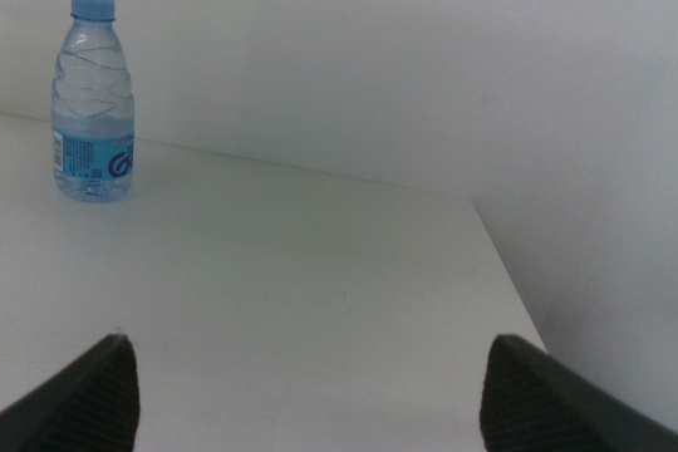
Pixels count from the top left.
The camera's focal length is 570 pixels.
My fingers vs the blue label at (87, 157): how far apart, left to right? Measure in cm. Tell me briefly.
Roughly 17.1 cm left.
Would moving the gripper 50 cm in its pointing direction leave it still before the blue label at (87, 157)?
No.
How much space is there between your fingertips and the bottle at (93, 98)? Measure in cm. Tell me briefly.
Looks like 39.7 cm.
